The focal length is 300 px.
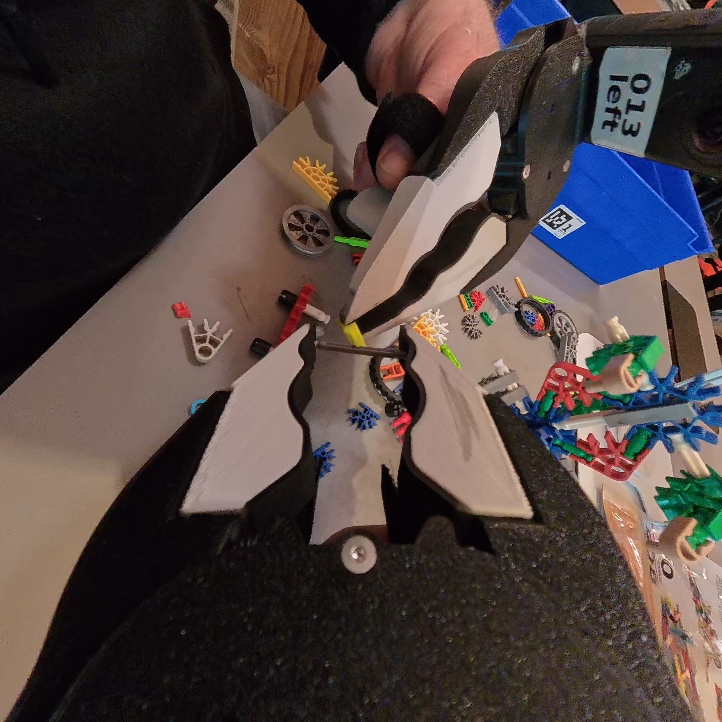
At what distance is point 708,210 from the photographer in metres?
0.845

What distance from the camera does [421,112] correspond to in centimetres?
12.7

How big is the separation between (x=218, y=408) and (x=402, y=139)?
13.1 centimetres

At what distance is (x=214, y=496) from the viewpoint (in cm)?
6.4

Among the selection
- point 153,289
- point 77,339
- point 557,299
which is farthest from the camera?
point 557,299

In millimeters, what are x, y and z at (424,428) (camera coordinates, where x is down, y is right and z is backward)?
(18, 17, -81)

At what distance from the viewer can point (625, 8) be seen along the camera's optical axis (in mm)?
521

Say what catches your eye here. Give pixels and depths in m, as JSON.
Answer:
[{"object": "grey wheel", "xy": [308, 230], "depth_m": 0.221}, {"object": "blue bin", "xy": [609, 219], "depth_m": 0.323}, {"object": "thin dark rod", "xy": [363, 349], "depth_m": 0.136}, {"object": "grey table", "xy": [117, 390], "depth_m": 0.146}]

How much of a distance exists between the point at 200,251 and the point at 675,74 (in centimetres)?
23.0

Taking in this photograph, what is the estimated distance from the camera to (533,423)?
0.543 ft

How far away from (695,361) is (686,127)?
1.832ft

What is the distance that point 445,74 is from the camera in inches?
5.45

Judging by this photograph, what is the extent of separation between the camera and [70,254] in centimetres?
13.0

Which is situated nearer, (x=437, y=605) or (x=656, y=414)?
(x=437, y=605)

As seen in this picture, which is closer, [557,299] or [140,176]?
[140,176]

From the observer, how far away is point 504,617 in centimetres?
4.5

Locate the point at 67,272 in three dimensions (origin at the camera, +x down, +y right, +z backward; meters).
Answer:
(-0.039, -0.129, -0.133)

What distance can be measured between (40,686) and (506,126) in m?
0.196
